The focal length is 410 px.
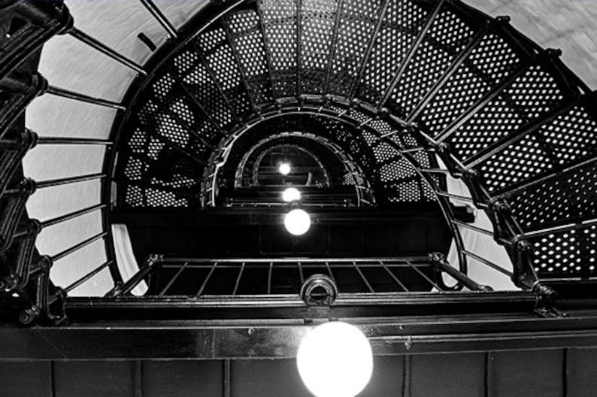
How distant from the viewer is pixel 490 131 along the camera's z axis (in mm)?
3047

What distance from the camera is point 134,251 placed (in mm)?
5113

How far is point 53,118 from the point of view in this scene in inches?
113

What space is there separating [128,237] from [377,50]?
3.59 meters

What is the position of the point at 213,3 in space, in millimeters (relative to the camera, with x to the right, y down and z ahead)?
(-686, -1582, 3355)

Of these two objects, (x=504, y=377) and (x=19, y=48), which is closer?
(x=19, y=48)

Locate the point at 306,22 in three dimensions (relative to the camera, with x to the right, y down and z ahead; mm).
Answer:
(64, -1421, 3350)

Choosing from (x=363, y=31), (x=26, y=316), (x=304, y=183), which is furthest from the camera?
(x=304, y=183)

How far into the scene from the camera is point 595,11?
231cm

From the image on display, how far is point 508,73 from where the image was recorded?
116 inches

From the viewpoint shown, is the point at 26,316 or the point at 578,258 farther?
the point at 578,258

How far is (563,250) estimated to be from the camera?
2.92 metres

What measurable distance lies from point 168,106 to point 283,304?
2519 millimetres

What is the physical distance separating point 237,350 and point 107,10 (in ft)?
7.44

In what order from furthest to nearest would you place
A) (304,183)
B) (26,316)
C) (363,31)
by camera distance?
(304,183) → (363,31) → (26,316)

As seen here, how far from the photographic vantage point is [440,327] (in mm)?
2000

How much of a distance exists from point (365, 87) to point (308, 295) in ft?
6.49

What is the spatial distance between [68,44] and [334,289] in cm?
221

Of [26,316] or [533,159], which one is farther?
[533,159]

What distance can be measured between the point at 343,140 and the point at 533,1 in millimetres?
4414

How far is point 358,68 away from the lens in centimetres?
337

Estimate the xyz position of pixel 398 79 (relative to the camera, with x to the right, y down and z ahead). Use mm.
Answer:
(760, -902, 3133)

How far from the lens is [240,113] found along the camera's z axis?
3924mm
